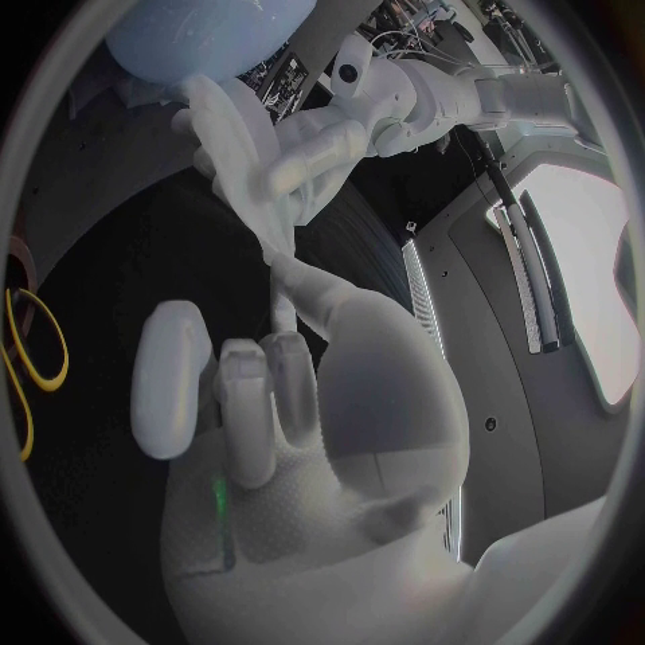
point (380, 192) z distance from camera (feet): 8
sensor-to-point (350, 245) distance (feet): 4
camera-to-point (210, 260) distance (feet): 2
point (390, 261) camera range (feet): 7
